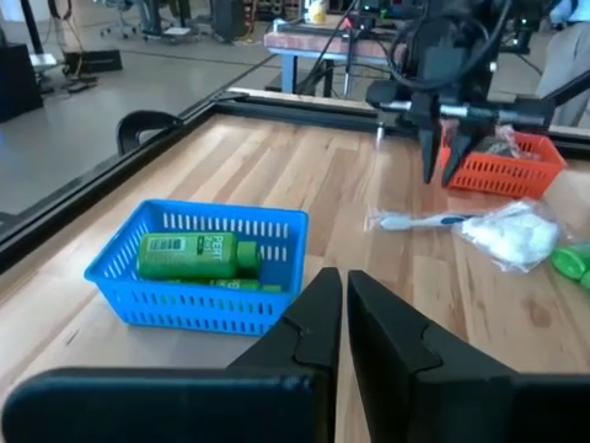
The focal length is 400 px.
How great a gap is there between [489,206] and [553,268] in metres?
0.129

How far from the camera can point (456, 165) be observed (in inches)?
16.59

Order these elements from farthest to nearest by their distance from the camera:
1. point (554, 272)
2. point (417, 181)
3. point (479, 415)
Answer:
1. point (417, 181)
2. point (554, 272)
3. point (479, 415)

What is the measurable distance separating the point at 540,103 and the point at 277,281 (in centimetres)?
30.0

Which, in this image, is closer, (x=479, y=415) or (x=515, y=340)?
(x=479, y=415)

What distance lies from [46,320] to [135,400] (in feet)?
1.148

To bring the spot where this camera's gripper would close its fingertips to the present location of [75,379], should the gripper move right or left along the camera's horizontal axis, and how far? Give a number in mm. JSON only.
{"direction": "left", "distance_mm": 32}

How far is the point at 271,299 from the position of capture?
0.931ft

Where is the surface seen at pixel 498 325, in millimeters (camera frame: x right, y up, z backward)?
(174, -89, -333)

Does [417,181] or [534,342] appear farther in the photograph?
[417,181]

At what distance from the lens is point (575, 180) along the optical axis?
23.09 inches

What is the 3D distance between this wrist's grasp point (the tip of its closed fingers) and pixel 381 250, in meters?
0.321

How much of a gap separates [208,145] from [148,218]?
302 millimetres

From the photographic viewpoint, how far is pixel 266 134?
69.4 cm

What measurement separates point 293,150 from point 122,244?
0.365 metres

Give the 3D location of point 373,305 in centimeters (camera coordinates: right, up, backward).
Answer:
(1.6, -1.7, -8.0)

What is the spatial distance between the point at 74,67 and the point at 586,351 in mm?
4591

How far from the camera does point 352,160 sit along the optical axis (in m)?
0.613

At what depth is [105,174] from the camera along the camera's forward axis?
0.511 meters

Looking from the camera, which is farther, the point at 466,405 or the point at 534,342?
the point at 534,342

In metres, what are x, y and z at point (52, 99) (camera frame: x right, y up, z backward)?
(-2.150, 1.084, -3.566)

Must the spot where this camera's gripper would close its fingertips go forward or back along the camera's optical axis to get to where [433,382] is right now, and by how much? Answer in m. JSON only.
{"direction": "back", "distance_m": 0.056}

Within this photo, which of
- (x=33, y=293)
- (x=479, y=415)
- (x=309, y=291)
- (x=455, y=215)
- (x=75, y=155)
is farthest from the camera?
(x=75, y=155)

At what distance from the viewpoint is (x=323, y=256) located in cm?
40.7

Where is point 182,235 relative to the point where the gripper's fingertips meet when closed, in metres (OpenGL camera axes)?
(-0.108, 0.008, -0.231)

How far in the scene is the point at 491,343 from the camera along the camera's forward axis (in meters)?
0.316

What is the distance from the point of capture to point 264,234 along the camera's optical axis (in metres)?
0.375
